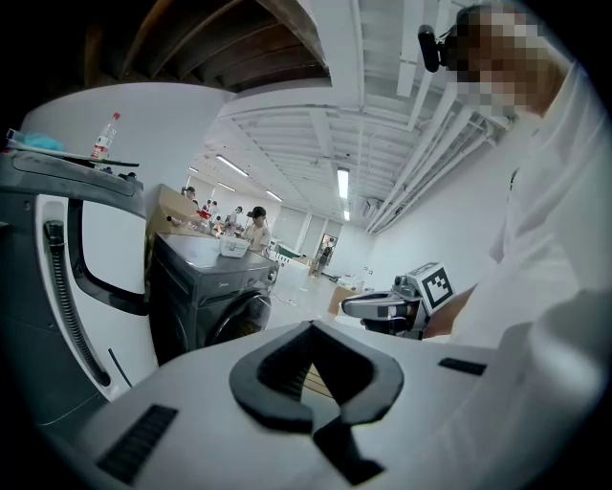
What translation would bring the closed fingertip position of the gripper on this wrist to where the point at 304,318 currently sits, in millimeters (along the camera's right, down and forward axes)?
(-73, 1223, 2338)

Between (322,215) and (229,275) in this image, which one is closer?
(229,275)

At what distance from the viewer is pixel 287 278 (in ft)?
12.19

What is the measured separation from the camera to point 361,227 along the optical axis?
4.80 meters

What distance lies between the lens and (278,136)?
2159 millimetres

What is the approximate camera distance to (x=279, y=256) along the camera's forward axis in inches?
148.88

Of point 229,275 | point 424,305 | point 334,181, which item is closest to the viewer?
point 424,305

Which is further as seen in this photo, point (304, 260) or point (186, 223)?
point (304, 260)

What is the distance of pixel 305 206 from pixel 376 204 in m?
2.48

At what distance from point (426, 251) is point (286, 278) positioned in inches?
122.88

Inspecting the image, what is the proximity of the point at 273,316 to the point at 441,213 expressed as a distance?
2.66 metres

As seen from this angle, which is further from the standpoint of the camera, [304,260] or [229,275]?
[304,260]

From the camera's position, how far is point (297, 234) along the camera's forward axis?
5106 mm

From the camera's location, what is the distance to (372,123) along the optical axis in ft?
4.21

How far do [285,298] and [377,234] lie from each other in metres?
3.66

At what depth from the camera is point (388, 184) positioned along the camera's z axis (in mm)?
2408

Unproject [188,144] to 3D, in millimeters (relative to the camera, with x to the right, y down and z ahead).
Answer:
(-1283, -1116, 1082)

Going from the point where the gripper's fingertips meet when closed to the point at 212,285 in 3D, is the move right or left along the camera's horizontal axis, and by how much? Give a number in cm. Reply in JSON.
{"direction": "left", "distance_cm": 35.5}

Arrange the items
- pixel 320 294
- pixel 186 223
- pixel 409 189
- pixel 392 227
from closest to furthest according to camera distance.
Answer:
pixel 186 223, pixel 409 189, pixel 392 227, pixel 320 294

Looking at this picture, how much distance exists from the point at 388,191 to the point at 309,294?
3069mm

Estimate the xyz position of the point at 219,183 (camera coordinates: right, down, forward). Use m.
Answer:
(-2.945, -2.139, 4.118)

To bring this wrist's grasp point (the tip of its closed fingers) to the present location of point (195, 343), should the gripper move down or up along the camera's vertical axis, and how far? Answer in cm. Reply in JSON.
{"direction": "down", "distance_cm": 33.2}

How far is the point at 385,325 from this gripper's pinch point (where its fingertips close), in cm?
18.3

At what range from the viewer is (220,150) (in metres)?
3.05

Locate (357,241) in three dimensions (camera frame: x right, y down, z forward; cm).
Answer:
(169.6, -20.5, 484.1)

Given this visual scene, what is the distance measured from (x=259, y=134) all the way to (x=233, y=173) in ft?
7.30

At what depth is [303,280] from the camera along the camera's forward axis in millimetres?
3938
